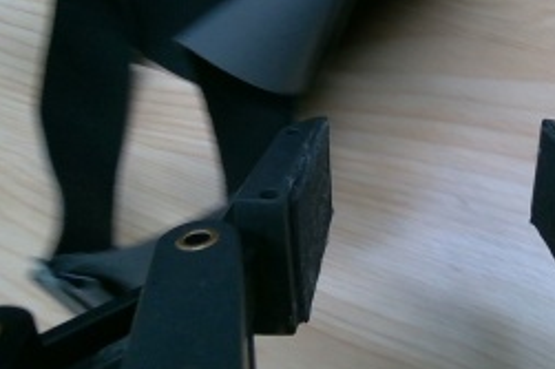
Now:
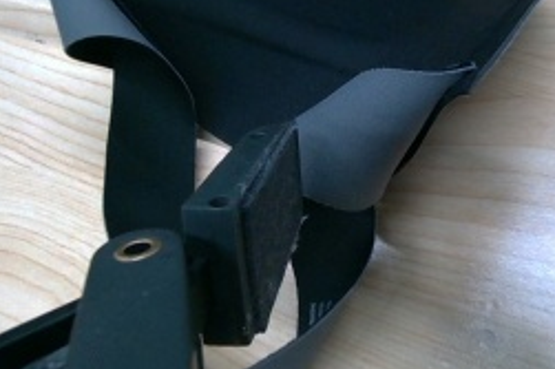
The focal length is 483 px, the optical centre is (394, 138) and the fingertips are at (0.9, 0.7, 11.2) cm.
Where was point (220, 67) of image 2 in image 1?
out of view
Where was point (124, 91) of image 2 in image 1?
[65, 11]
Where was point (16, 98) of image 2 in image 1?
out of view
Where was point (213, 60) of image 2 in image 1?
out of view
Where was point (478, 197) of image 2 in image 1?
[397, 115]
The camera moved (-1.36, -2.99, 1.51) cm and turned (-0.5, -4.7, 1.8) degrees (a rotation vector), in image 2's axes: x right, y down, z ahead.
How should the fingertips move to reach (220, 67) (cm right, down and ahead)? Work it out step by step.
Match in image 1: out of view, so can't triangulate
Depth ≈ 20.7 cm
Right of the camera = (x − centre x) × depth ÷ focal length = (220 − 394) × 20.7 ÷ 483 = -7.5 cm
Down from the camera = (y − centre y) × depth ÷ focal length = (67 − 138) × 20.7 ÷ 483 = -3.0 cm
Offset = (right, down, depth) − fingertips = (-7.5, -3.0, 20.7) − (0.9, 0.7, 11.2) = (-8.4, -3.7, 9.5) cm
Between the fingers? no
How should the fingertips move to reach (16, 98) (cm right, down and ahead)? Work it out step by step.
Match in image 1: out of view, so can't triangulate
Depth ≈ 22.7 cm
Right of the camera ≈ -18.0 cm
Down from the camera ≈ -1.9 cm
Offset = (right, down, depth) − fingertips = (-18.0, -1.9, 22.7) − (0.9, 0.7, 11.2) = (-18.9, -2.6, 11.5) cm
Between the fingers? no
